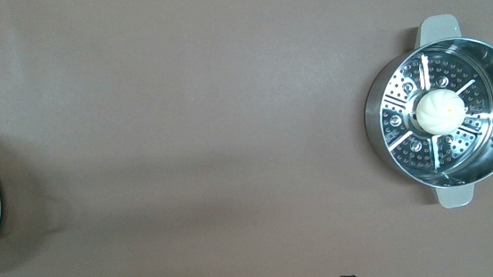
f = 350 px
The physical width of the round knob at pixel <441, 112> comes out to 7.5cm.
